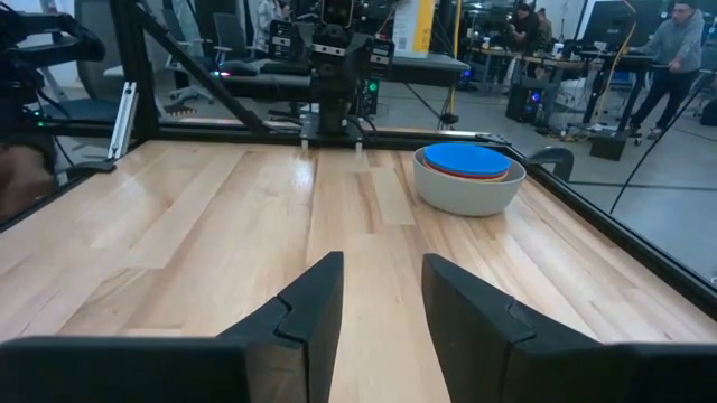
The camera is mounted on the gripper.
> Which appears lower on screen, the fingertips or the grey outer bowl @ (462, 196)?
The fingertips.
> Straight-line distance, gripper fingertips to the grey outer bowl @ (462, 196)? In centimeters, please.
39.7 centimeters.
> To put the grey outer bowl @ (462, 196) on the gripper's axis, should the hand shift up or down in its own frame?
Down.
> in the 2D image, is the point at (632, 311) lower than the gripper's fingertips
Yes.
